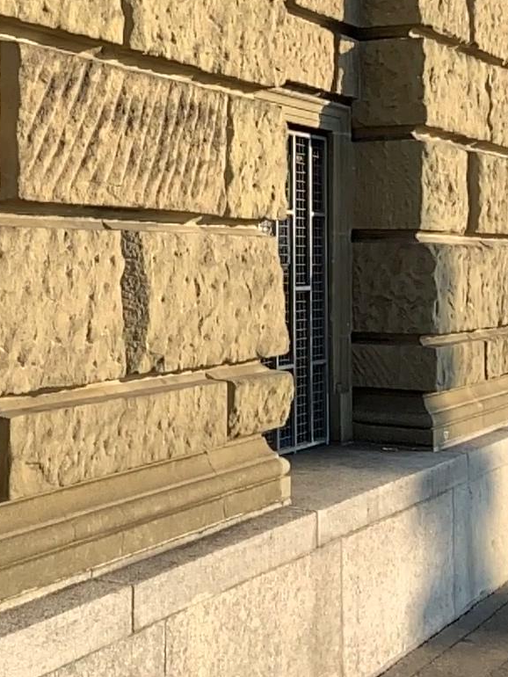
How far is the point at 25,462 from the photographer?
3.82 metres

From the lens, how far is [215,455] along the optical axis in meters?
4.82

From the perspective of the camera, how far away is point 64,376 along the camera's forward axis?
3967 millimetres

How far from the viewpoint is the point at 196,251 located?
4.67 meters

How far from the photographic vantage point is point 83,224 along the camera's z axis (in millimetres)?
4023

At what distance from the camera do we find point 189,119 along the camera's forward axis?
15.3 feet
